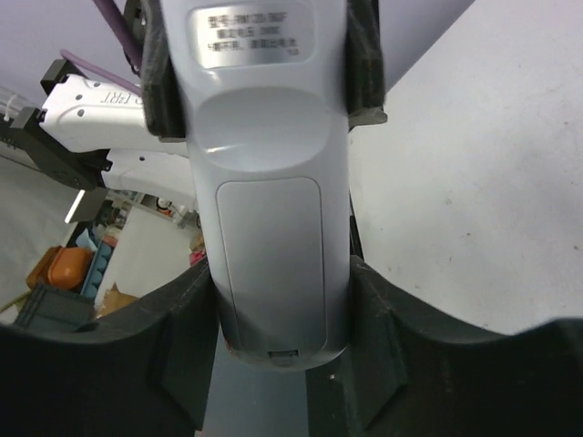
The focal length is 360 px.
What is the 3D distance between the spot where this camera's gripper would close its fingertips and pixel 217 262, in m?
0.046

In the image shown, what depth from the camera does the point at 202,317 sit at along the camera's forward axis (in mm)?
109

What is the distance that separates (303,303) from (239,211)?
3.4 cm

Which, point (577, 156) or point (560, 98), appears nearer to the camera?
point (577, 156)

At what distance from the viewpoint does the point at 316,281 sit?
0.106 m

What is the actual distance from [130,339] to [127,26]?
22.0 cm

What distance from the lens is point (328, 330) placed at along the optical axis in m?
0.115

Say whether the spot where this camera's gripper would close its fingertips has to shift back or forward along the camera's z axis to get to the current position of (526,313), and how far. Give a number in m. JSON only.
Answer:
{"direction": "forward", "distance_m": 0.144}

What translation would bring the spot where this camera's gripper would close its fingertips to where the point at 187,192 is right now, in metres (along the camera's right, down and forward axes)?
(-0.127, -0.050, 0.305)

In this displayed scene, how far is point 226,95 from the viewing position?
8.6 centimetres

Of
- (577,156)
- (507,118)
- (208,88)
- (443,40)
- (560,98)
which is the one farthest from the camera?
(443,40)

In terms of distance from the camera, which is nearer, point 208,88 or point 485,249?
point 208,88

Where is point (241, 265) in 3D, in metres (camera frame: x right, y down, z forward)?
(-0.014, 0.014, 0.105)

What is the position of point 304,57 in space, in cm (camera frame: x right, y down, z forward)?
(0.4, -3.7, 8.3)

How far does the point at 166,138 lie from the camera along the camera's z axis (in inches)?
3.64

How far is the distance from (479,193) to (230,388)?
1.728 ft

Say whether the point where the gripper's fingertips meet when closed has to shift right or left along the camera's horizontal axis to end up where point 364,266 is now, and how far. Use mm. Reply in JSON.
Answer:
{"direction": "right", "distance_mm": 29}

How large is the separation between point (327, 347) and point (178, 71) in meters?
0.093

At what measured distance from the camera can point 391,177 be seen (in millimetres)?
518

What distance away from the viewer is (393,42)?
0.629 metres

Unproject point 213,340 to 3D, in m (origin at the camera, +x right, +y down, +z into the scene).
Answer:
(-0.027, 0.044, 0.126)

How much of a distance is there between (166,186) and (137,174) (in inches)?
1.42

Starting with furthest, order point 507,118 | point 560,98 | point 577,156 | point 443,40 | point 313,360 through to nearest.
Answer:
point 443,40 → point 507,118 → point 560,98 → point 577,156 → point 313,360

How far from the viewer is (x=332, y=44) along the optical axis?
8.5 centimetres

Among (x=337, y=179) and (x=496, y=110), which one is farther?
(x=496, y=110)

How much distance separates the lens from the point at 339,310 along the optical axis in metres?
0.114

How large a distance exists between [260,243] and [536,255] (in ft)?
0.990
